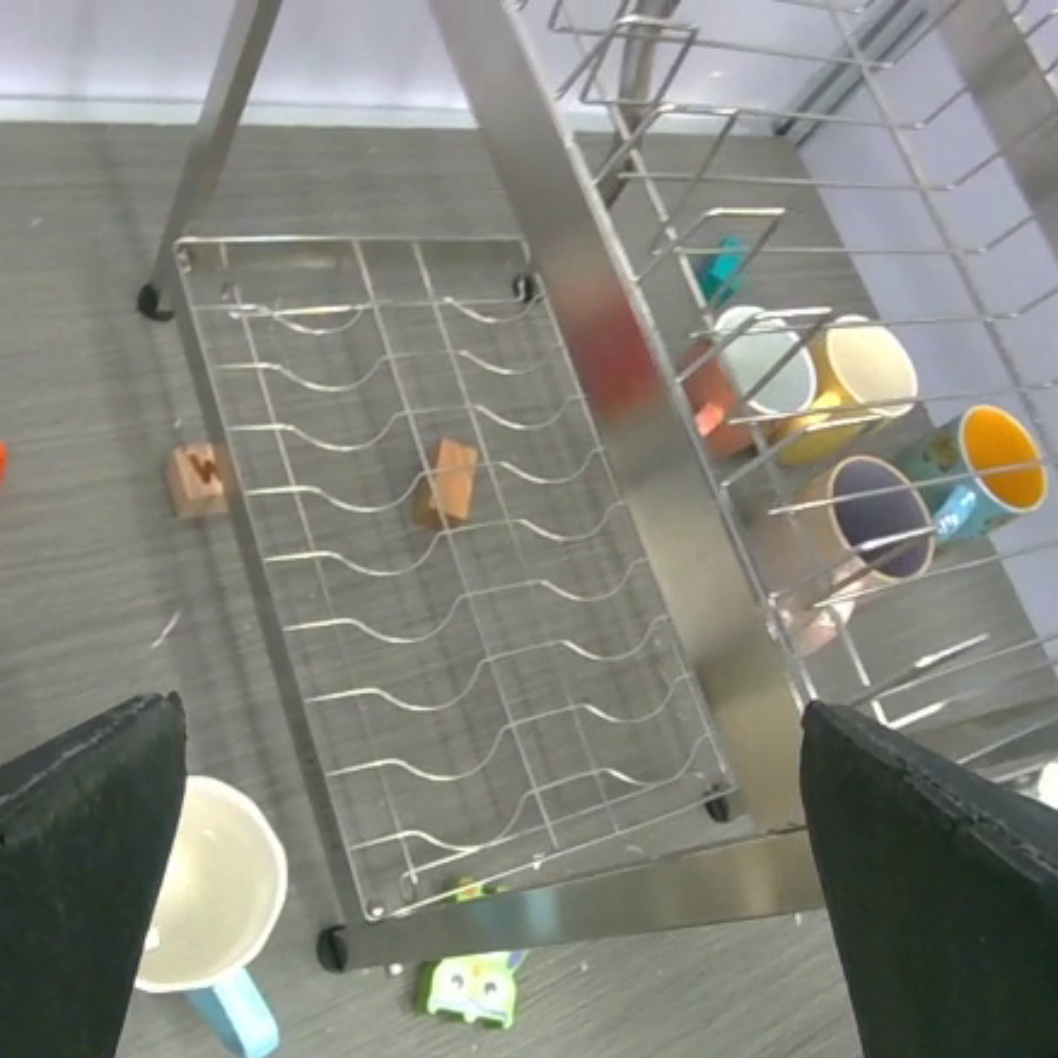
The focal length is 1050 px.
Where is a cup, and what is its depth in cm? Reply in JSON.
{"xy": [225, 868], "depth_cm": 42.9}
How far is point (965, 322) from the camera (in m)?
0.902
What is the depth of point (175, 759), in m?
0.147
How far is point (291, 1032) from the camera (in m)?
0.505
